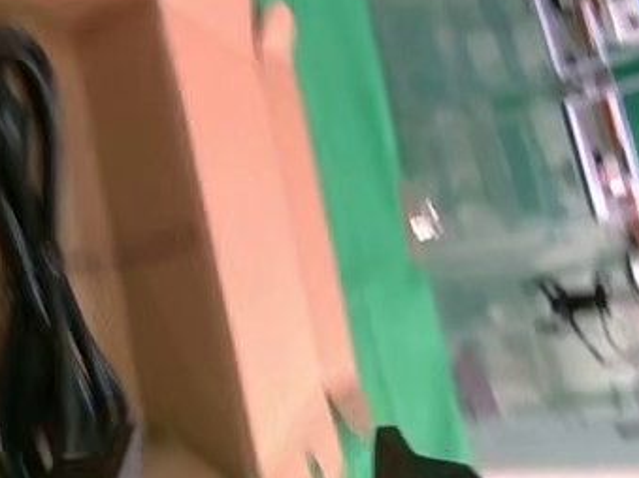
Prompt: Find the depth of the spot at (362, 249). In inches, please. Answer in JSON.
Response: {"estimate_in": 22.7}

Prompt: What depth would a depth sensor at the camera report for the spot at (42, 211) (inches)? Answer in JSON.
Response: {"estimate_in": 10.8}

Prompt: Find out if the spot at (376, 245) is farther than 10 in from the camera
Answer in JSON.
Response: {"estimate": true}

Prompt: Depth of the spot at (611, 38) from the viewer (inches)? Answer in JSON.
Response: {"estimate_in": 191.3}

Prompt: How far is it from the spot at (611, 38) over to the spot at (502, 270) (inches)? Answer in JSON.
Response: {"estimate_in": 95.2}

